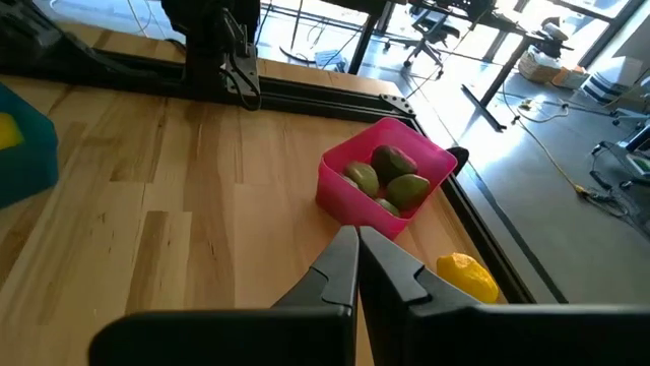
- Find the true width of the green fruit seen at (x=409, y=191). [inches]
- About 1.9 in
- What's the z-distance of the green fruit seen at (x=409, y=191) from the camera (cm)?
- About 41.7 cm
